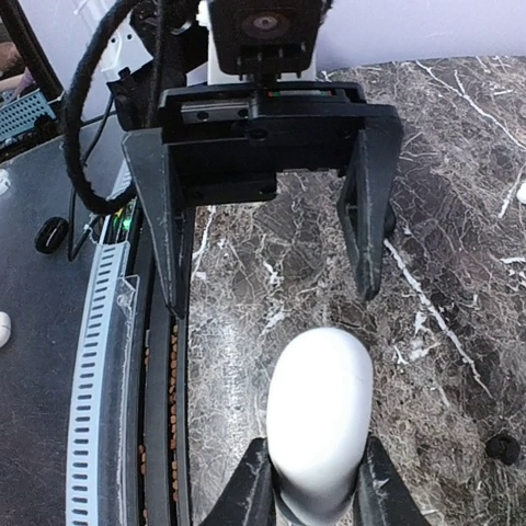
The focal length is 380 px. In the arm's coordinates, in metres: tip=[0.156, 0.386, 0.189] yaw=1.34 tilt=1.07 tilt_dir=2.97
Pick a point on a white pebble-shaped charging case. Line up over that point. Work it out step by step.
White pebble-shaped charging case: at (318, 412)
Where the gripper would land: (314, 454)
Offset right in the picture ≈ 0.003 m
Offset up in the picture ≈ 0.007 m
Picture right, in the arm's axes = (cos(yaw), sin(yaw)) = (cos(1.34), sin(1.34)) = (0.229, 0.973)
Picture up, in the arm's axes = (-sin(yaw), cos(yaw)) = (-0.973, 0.229)
Move = offset right * picture right + offset up * picture up = 0.003 * (0.229, 0.973) + 0.007 * (-0.973, 0.229) = (-0.006, 0.005) m
Goal = tip + move = (0.156, 0.386) + (-0.006, 0.005) = (0.150, 0.391) m
Distance to move = sqrt((-0.006)^2 + 0.005^2) = 0.008 m
Lined up before moving (within 0.02 m)? 0.008 < 0.02, so yes
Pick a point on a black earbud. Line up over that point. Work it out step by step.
Black earbud: at (504, 447)
Where the gripper would land: (314, 454)
Offset right in the picture ≈ 0.123 m
Offset up in the picture ≈ 0.011 m
Picture right, in the arm's axes = (cos(yaw), sin(yaw)) = (cos(1.34), sin(1.34)) = (0.229, 0.973)
Picture up, in the arm's axes = (-sin(yaw), cos(yaw)) = (-0.973, 0.229)
Move = offset right * picture right + offset up * picture up = 0.123 * (0.229, 0.973) + 0.011 * (-0.973, 0.229) = (0.017, 0.122) m
Goal = tip + move = (0.156, 0.386) + (0.017, 0.122) = (0.173, 0.508) m
Distance to move = sqrt(0.017^2 + 0.122^2) = 0.123 m
Lined up before moving (within 0.02 m)? 0.123 >= 0.02, so no
